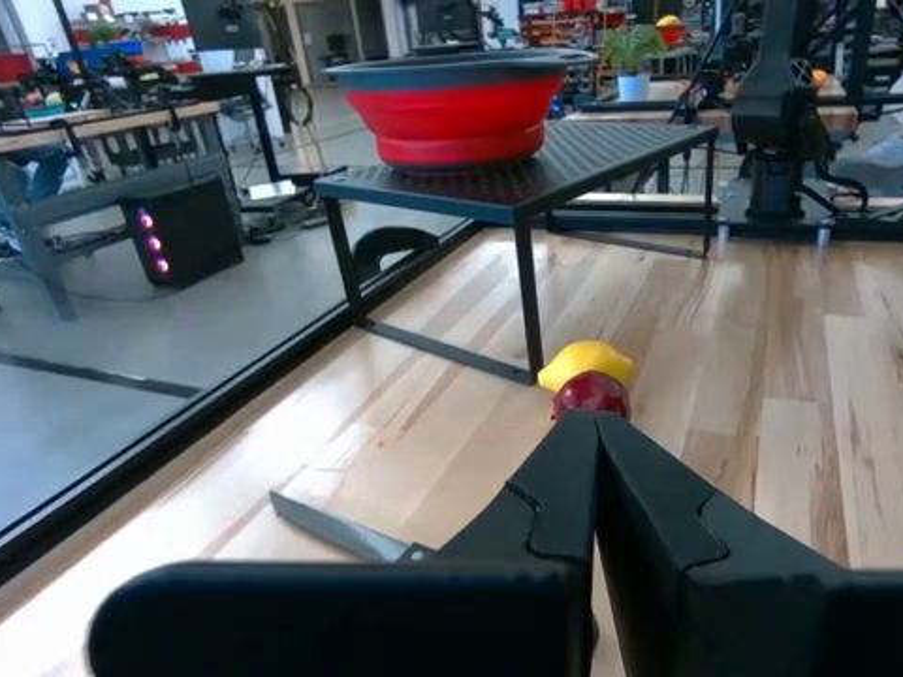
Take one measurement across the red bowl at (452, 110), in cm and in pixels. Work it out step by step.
True span ≈ 8.3 cm
Edges: (461, 55), (471, 166)
Span in the image = √((471 − 461)² + (166 − 55)²) = 111 px
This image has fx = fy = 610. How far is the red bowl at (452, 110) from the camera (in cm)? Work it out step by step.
Depth = focal length × true span ÷ span in the image = 610 × 8.3 ÷ 111 = 45.6 cm
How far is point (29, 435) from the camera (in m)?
2.023
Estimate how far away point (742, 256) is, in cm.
68.1
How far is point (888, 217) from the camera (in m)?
0.696
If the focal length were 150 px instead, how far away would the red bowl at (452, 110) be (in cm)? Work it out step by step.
Depth = focal length × true span ÷ span in the image = 150 × 8.3 ÷ 111 = 11.2 cm
